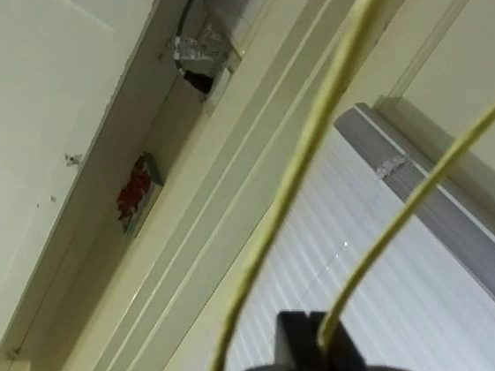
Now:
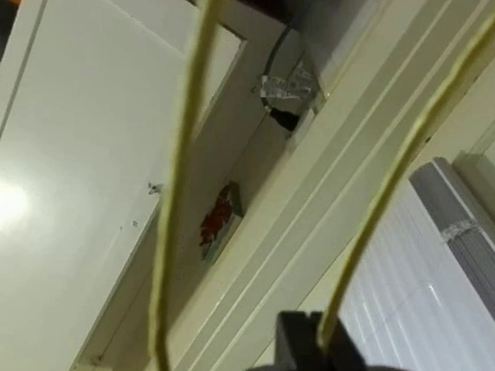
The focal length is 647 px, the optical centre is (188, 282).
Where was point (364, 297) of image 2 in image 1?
[301, 245]
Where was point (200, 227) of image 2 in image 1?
[117, 201]
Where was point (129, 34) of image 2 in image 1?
out of view
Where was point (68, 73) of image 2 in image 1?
out of view
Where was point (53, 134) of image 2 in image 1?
out of view
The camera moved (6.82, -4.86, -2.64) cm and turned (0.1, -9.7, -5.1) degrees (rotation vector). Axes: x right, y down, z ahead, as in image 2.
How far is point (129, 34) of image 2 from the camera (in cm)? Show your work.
In image 1: out of view, so can't triangulate
Depth by eye ~ 107.3 cm
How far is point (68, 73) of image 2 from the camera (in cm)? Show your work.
In image 1: out of view, so can't triangulate
Depth by eye ~ 116.0 cm
